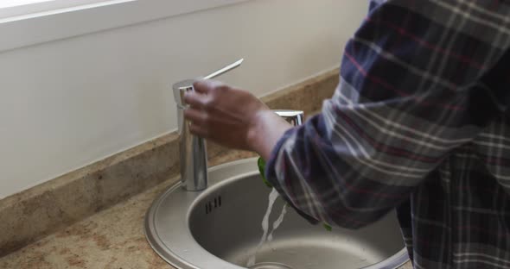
distance from camera to the chrome faucet seen at 198,144?

Approx. 162 cm.

